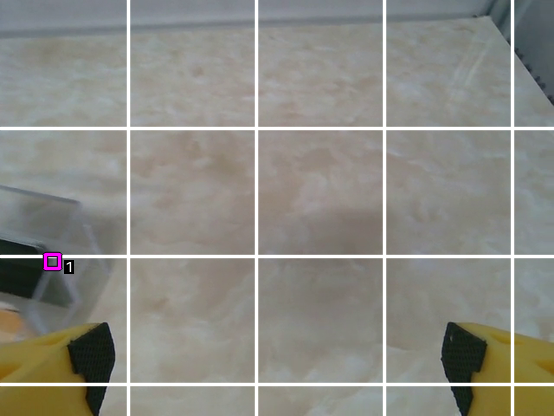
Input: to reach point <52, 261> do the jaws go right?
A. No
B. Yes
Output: A. No
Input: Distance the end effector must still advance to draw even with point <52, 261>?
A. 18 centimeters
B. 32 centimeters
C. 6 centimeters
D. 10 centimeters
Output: D. 10 centimeters
